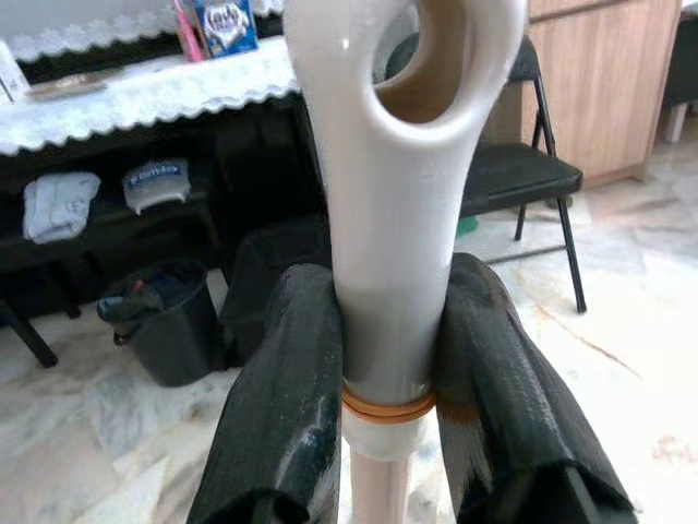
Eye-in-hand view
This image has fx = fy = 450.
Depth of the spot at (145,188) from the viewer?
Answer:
~1.12 metres
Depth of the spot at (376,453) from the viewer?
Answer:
~0.11 metres
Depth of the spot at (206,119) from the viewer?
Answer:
~1.12 metres
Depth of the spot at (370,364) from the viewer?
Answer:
~0.09 metres
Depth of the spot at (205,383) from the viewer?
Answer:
~1.15 metres
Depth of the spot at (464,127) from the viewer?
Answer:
~0.06 metres
